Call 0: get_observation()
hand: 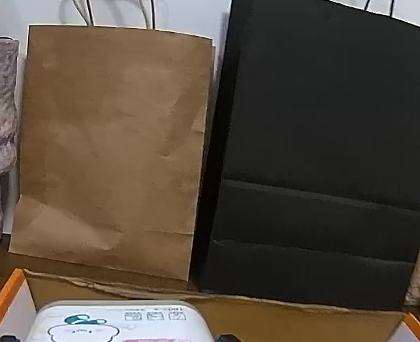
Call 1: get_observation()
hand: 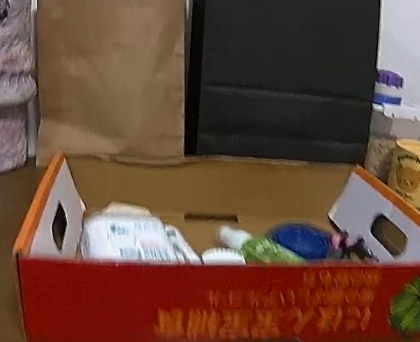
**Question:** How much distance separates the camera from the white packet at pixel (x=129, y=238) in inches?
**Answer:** 13.3 inches.

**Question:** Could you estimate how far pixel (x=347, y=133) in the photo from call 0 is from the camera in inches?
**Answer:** 19.6 inches.

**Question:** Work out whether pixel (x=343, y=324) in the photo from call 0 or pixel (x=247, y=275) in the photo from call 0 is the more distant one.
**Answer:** Pixel (x=247, y=275) in the photo from call 0.

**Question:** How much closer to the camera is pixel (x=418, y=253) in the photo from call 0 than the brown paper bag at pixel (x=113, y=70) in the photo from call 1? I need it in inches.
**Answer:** 4.4 inches.

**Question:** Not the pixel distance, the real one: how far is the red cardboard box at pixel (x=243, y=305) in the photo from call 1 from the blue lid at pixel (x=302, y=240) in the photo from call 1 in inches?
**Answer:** 6.6 inches.

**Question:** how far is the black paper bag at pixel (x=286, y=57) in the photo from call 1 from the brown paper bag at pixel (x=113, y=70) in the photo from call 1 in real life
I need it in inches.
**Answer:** 9.2 inches.

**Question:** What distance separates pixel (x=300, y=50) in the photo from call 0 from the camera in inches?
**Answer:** 18.8 inches.

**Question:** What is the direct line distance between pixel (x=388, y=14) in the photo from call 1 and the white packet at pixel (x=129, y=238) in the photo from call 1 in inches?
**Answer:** 25.4 inches.

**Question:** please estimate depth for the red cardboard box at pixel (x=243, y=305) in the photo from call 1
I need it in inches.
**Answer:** 12.1 inches.

